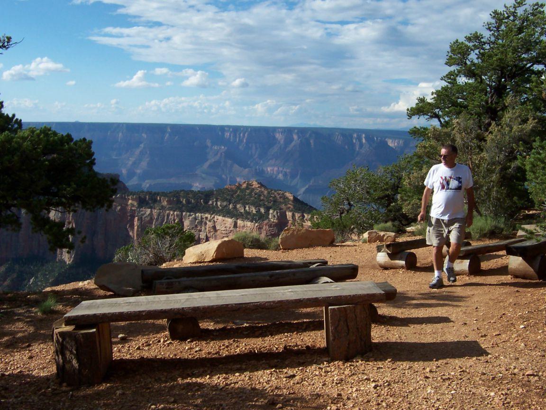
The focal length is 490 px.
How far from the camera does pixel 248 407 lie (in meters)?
3.09

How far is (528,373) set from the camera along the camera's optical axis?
3416mm

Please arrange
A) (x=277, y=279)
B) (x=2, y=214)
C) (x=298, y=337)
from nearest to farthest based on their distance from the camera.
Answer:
1. (x=298, y=337)
2. (x=277, y=279)
3. (x=2, y=214)

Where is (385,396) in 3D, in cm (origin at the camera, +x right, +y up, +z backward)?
(73, -124, -316)

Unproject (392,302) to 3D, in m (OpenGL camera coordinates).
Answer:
(1.46, -1.19, -6.00)

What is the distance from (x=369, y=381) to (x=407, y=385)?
0.26 m

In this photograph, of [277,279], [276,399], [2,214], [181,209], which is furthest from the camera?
[181,209]

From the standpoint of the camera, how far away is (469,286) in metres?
6.46

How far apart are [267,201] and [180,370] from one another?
36.6m

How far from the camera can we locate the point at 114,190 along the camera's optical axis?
7.79 metres

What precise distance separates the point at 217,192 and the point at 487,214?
37.6 meters

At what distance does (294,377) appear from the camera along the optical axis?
355 cm

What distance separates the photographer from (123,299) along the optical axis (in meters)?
4.14

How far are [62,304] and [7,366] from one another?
2361mm

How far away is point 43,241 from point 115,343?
5645 cm

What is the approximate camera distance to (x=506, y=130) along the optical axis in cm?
1220

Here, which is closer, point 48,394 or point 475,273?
point 48,394

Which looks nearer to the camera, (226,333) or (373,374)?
(373,374)

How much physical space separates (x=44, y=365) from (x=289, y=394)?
2.31 metres

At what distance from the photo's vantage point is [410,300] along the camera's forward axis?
19.8 feet

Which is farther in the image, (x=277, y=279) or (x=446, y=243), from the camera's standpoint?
(x=446, y=243)

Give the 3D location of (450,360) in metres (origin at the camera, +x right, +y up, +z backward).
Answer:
(1.36, -1.19, -3.74)

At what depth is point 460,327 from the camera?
4711 mm
